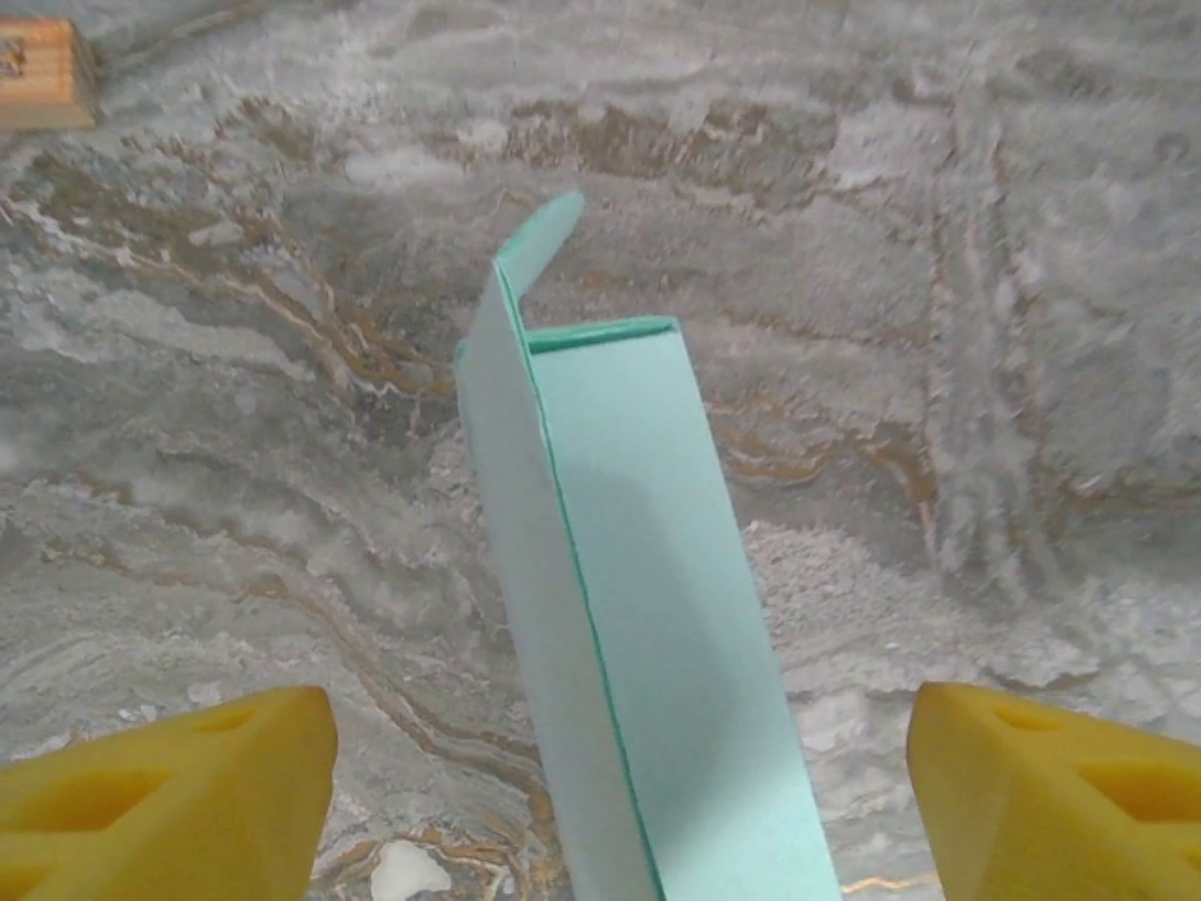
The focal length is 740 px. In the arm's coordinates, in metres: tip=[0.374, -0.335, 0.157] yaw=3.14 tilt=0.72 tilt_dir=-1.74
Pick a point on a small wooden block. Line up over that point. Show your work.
Small wooden block: at (47, 70)
Where the gripper would land: (597, 711)
Error right in the image ≈ -0.163 m
Error up in the image ≈ 0.182 m
Image right, in the arm's axes = (cos(yaw), sin(yaw)) = (cos(3.14), sin(3.14)) = (-1.000, 0.002)
Image up, in the arm's axes = (-sin(yaw), cos(yaw)) = (-0.002, -1.000)
Move = error right × image right + error up × image up = -0.163 × (-1.000, 0.002) + 0.182 × (-0.002, -1.000) = (0.163, -0.182) m
Goal = tip + move = (0.374, -0.335) + (0.163, -0.182) = (0.537, -0.517) m
Distance to move = √(0.163² + (-0.182)²) = 0.244 m
Lined up before the move (within 0.02 m)? 0.244 ≥ 0.02, so no
